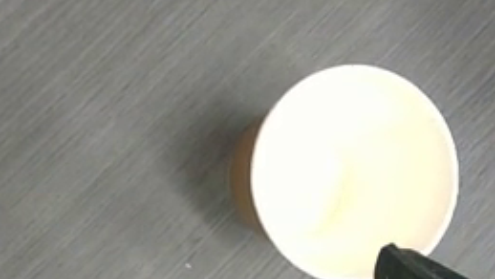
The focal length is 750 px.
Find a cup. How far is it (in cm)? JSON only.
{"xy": [346, 172], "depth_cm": 30.1}
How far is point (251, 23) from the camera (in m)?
0.389
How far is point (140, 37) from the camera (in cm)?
37.8
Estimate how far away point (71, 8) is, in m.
0.371
